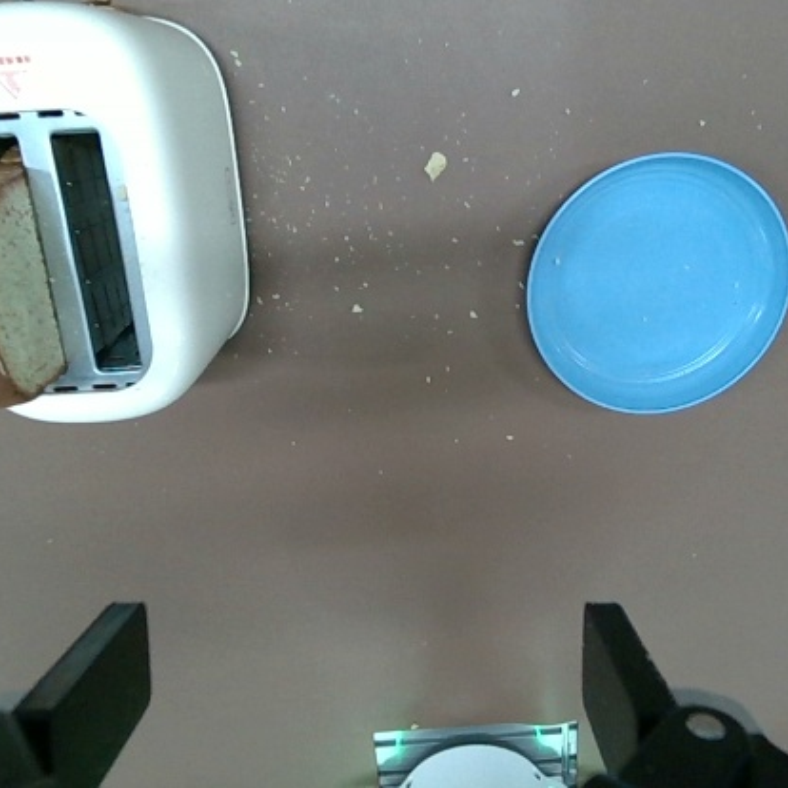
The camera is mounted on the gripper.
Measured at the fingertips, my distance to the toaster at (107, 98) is 30.4 cm.
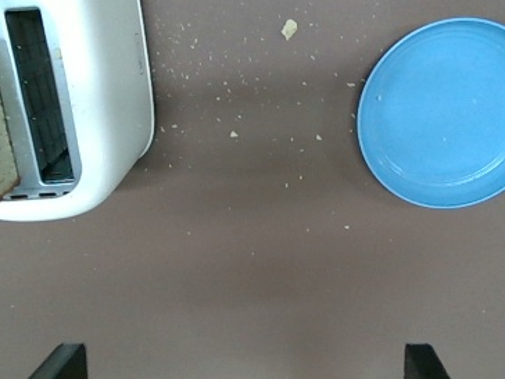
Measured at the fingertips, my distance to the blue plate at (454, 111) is 44.9 cm.
